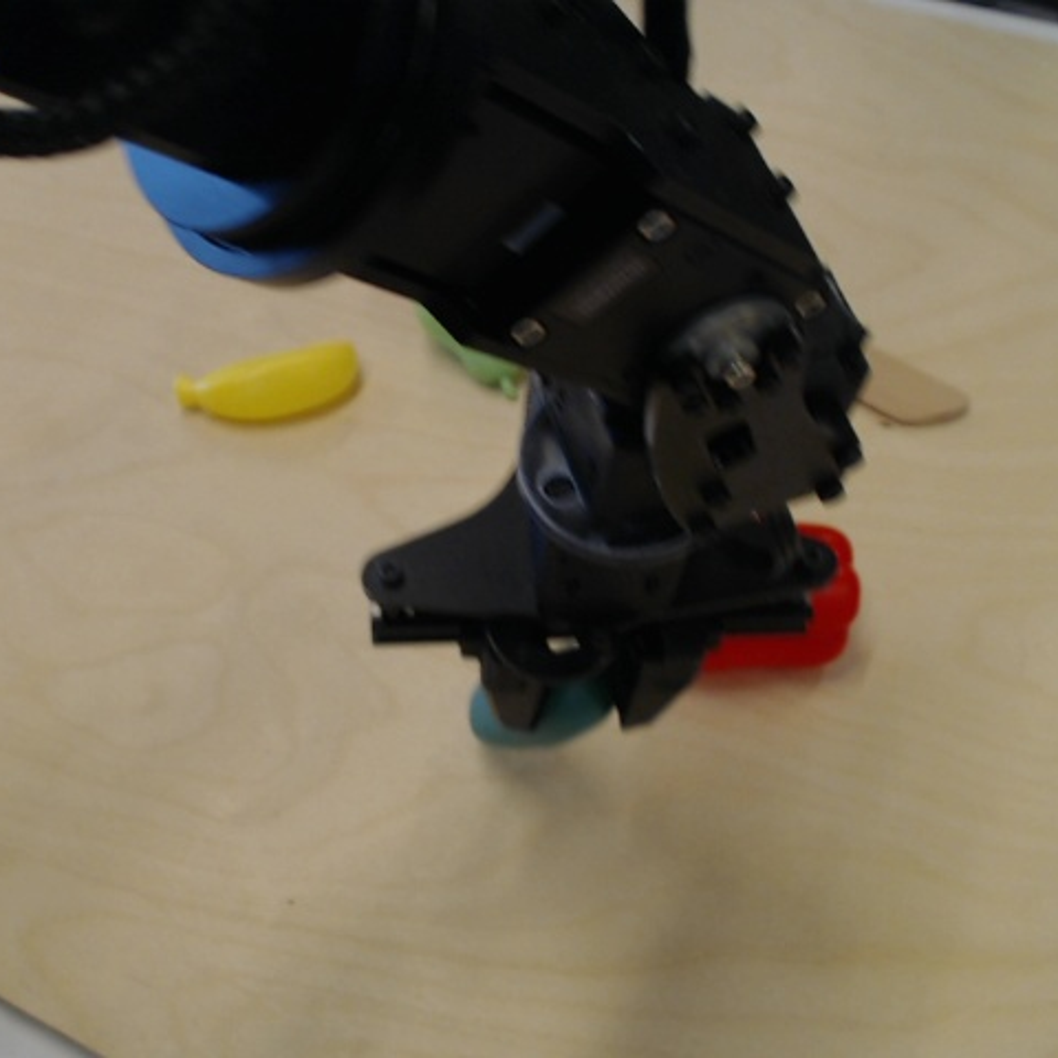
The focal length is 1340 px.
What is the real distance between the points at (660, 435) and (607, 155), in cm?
5.4
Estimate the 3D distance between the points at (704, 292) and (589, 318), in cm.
1.6
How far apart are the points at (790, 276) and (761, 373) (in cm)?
1.6
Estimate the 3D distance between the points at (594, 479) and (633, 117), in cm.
8.9
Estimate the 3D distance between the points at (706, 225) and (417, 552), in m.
0.139
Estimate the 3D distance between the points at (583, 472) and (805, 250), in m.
0.072
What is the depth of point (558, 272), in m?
0.172
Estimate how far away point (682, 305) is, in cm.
18.2
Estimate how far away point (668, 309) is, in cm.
18.2
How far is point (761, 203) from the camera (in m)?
0.182
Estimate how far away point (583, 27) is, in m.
0.169
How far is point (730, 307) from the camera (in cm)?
18.5
